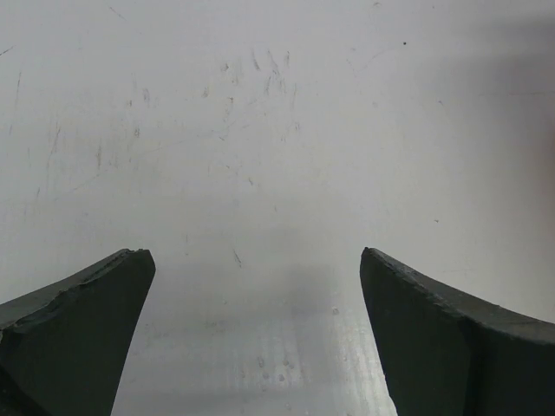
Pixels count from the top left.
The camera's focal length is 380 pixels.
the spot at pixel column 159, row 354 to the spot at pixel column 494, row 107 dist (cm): 24.6
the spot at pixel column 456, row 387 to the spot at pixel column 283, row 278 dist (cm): 12.4
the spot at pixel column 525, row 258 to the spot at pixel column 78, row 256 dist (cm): 24.3
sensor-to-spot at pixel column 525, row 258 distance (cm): 21.1
